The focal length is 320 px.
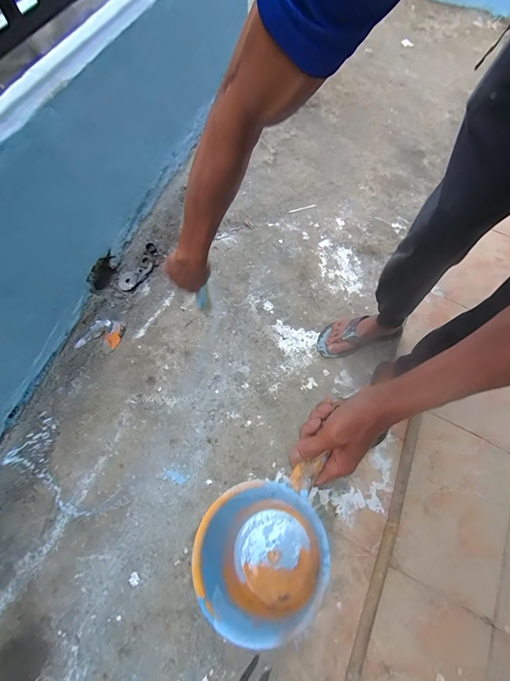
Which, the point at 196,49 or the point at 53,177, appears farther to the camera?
the point at 196,49

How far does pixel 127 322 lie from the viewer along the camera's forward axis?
971 millimetres

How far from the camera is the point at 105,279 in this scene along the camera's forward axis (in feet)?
3.348

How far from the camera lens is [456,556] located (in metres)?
0.754

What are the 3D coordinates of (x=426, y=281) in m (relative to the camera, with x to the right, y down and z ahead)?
(0.338, -0.116, 0.624)

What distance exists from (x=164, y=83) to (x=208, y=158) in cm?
93.9

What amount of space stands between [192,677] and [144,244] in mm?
1154

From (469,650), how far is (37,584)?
0.954m

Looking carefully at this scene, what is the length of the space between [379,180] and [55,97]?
1.111 meters

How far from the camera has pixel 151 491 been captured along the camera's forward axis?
77.8cm

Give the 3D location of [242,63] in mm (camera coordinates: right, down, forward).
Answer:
(-12, -262, 299)

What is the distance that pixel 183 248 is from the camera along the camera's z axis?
19.79 inches

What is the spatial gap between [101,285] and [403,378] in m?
0.981

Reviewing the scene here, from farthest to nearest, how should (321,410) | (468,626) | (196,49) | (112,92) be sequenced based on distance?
(196,49) > (112,92) > (468,626) > (321,410)

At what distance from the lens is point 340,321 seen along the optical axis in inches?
38.86

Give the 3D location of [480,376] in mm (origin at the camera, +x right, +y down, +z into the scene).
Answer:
(216, 34, 302)

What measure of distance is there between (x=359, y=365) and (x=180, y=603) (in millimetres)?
734

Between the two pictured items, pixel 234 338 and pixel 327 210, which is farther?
pixel 327 210

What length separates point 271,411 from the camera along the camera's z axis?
874 millimetres

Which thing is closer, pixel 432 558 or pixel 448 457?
pixel 432 558

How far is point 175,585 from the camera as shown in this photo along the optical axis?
2.307 feet

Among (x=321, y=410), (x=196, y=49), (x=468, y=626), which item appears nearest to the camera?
(x=321, y=410)

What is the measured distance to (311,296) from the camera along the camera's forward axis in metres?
1.041
